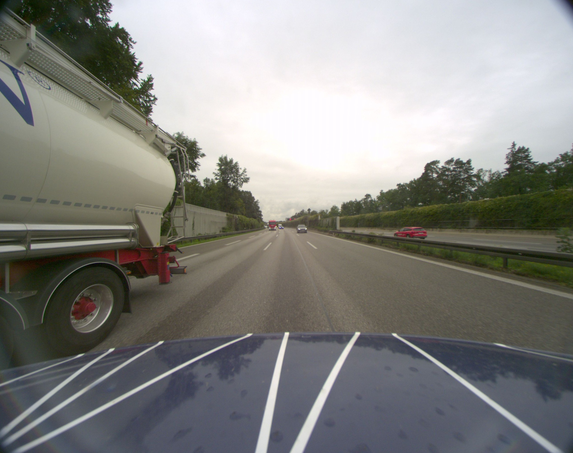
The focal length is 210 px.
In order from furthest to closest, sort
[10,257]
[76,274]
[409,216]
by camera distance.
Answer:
[409,216]
[76,274]
[10,257]

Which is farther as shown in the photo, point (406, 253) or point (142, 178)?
point (406, 253)

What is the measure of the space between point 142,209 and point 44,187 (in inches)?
61.3

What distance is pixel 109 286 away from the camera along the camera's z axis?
3026mm

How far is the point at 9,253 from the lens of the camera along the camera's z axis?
1963 millimetres

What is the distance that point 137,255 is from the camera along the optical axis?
3.60 meters

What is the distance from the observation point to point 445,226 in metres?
36.2

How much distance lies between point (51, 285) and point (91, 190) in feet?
4.05

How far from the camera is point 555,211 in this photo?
2108cm

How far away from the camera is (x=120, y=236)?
11.7ft

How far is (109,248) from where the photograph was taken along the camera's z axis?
317 centimetres

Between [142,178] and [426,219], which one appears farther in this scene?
[426,219]

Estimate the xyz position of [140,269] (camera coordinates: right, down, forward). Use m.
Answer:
(-3.16, 0.93, 4.54)

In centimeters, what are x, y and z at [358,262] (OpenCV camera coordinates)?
(320, 159, 924)

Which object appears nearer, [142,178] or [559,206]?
[142,178]

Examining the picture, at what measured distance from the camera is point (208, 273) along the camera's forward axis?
304 inches

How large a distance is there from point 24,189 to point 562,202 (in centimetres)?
3497

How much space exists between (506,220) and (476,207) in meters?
4.15

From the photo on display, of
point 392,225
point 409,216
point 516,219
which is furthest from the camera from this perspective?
point 392,225

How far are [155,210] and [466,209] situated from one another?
40.6 m

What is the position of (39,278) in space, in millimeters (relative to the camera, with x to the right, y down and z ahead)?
(-3103, 657, 2643)

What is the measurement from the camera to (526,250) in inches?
572

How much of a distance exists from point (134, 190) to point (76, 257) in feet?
4.54
